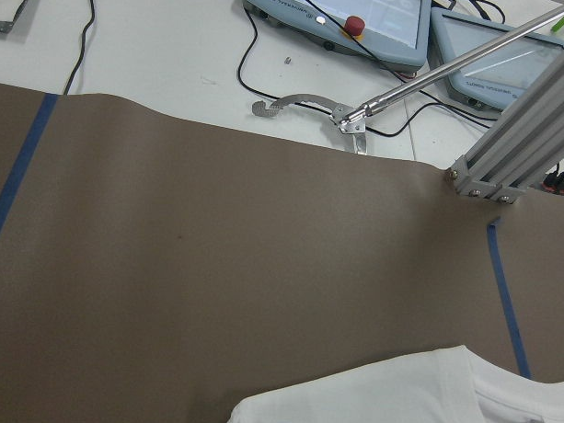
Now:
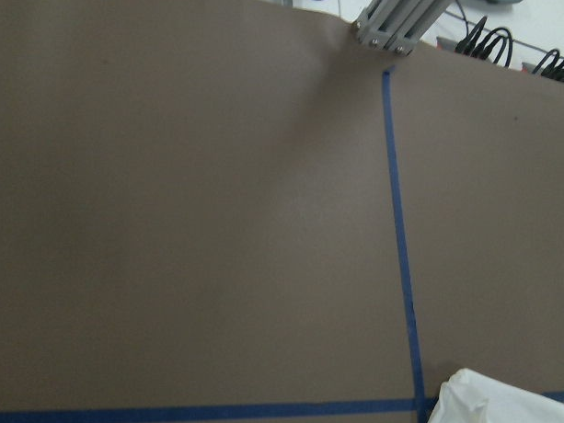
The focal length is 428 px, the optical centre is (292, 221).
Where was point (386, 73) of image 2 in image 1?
[492, 226]
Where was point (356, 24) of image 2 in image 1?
[452, 173]
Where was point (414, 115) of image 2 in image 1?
[531, 275]
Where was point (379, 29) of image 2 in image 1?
[481, 180]
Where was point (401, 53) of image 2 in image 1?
[505, 202]
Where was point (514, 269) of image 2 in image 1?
out of view
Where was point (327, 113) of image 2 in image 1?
[430, 280]
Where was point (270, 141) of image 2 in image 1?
[369, 322]
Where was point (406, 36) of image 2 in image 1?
[511, 185]
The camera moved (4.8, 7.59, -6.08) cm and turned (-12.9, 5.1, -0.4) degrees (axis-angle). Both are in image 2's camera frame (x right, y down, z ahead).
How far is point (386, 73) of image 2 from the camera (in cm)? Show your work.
Same point in image 1: (492, 226)
Lens distortion: small
Without the rotation = (492, 226) rotated by (12.9, -5.1, 0.4) degrees = (451, 131)
Shift in x = 451 − 386 = 65 px
Pixels from centre = 451 − 292 = 159 px
Depth = (focal length × move right − pixels from centre × move ahead) / shift = (428 × 4.8 − 159 × (-6.08)) / 65 = (2054.4 − (-966.72)) / 65 = 3021.12 / 65 = 46.5 cm
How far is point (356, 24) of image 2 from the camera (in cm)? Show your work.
Same point in image 1: (452, 173)
Lens distortion: small
Without the rotation = (452, 173) rotated by (12.9, -5.1, 0.4) degrees = (417, 75)
Shift in x = 417 − 356 = 61 px
Pixels from centre = 417 − 292 = 125 px
Depth = (focal length × move right − pixels from centre × move ahead) / shift = (428 × 4.8 − 125 × (-6.08)) / 61 = (2054.4 − (-760)) / 61 = 2814.4 / 61 = 46.1 cm
